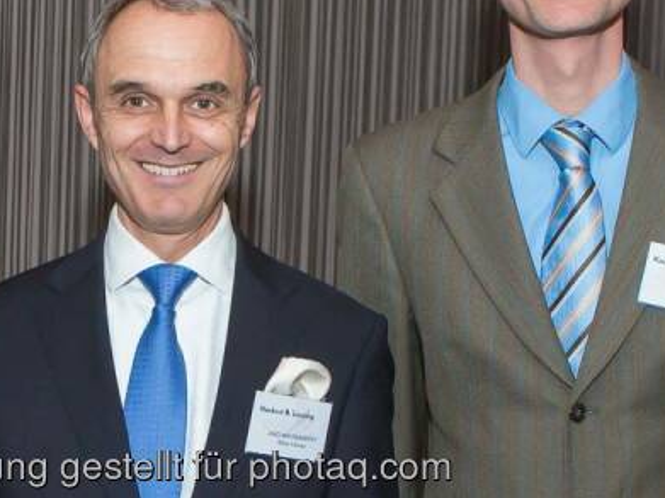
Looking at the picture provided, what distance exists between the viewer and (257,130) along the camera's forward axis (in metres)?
4.54

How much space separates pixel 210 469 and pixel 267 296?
0.24 metres

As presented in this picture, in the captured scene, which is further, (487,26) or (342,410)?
(487,26)

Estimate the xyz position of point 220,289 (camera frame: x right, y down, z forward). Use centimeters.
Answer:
(-14, 5, 196)

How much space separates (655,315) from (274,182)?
2.67m

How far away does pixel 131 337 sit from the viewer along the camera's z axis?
1933mm

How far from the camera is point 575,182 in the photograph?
2.08 metres

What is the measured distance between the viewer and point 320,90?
4591 millimetres

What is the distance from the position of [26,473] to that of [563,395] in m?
0.67

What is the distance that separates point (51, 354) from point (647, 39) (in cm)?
275

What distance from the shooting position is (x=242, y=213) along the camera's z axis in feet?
14.9

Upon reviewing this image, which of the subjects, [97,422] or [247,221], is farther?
[247,221]

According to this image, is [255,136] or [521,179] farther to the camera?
[255,136]

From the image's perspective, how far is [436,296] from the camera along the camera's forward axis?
2058 mm

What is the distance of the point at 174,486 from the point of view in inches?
73.5

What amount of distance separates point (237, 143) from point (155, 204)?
0.14 metres

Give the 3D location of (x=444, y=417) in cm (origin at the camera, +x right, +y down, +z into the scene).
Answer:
(14, 22, 205)

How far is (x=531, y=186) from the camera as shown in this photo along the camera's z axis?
6.92ft

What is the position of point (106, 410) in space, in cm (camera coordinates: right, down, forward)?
(-27, 19, 185)

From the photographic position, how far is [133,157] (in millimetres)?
1916

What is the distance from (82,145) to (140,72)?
8.27 feet
